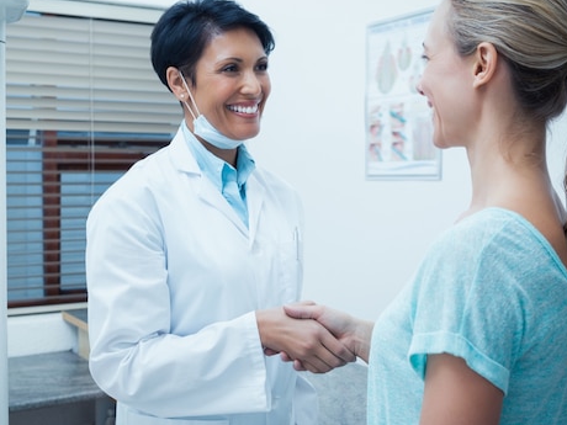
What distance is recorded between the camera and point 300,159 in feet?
9.68

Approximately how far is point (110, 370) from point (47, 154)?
1772 mm

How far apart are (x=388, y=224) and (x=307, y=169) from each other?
0.54 m

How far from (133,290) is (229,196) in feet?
1.31

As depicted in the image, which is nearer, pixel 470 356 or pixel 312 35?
pixel 470 356

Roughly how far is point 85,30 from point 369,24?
1168mm

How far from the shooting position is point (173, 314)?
4.73 feet

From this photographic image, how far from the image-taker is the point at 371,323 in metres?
1.47

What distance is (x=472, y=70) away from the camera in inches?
35.3

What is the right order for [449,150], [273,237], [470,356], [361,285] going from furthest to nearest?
[361,285]
[449,150]
[273,237]
[470,356]

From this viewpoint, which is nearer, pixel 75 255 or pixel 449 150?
pixel 449 150

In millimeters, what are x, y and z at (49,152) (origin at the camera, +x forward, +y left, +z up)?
(2943, 935, 242)

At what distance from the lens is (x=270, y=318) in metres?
1.38

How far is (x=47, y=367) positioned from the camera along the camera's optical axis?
269 cm

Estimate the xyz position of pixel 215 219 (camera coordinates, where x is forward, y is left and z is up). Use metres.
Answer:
(1.54, 0.14, -0.02)

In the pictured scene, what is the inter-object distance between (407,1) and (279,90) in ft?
2.81

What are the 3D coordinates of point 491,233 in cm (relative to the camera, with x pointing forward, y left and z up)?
(79, -22, -2)

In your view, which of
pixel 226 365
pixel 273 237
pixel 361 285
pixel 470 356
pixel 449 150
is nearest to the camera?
pixel 470 356

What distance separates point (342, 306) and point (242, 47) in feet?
4.32

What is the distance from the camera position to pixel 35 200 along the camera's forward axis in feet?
9.66

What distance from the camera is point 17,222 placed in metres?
2.89

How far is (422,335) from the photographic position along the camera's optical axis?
808mm

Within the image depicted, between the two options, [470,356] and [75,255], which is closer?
[470,356]
